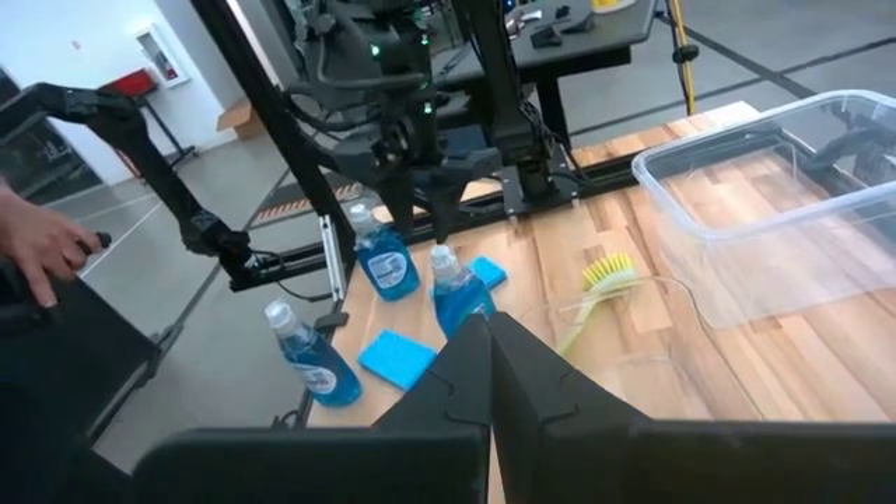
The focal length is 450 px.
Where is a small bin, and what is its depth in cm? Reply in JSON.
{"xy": [770, 188], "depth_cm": 63.1}
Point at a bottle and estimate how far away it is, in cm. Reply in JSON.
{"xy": [331, 380], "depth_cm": 56.2}
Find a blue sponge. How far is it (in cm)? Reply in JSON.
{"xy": [396, 357], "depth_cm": 60.5}
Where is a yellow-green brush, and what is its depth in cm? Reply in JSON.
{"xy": [611, 275], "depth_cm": 57.2}
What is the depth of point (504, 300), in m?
0.64
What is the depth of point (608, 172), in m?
0.78
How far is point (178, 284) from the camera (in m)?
3.01
